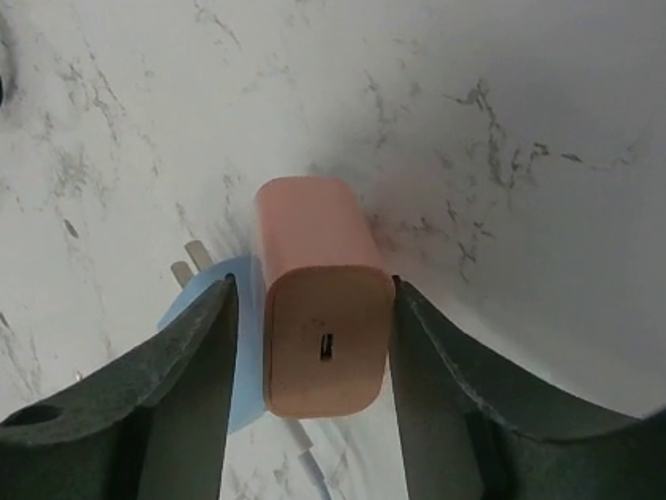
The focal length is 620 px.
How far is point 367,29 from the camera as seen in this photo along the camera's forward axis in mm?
152

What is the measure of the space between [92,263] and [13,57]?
0.357 feet

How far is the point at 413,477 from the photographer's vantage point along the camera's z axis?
11.3 cm

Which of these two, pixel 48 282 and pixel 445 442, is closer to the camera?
pixel 445 442

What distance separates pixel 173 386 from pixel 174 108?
148 mm

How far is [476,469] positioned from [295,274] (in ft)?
0.210

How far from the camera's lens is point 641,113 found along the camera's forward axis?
0.383 ft

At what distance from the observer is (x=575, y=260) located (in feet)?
0.435

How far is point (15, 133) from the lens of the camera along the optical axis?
305mm

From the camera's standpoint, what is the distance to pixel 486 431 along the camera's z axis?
6.8 cm

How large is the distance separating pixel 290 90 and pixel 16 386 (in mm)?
308

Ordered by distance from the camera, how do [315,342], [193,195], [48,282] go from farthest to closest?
1. [48,282]
2. [193,195]
3. [315,342]

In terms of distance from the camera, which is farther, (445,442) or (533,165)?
(533,165)

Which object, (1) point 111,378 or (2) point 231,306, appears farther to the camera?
(2) point 231,306

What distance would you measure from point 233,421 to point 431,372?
0.105m

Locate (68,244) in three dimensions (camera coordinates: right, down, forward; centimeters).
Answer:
(-12.6, -0.3, 29.2)

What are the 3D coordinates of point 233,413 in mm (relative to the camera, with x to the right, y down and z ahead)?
(-29, 47, 181)

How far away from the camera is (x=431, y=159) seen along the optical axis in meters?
0.150

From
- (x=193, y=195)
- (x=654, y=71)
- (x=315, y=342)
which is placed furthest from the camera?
(x=193, y=195)

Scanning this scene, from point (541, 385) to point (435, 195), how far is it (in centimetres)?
7.2

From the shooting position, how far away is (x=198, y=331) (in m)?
0.108

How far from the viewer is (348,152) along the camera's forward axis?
0.166m

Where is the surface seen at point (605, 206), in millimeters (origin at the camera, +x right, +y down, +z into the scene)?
(55, -9, 126)
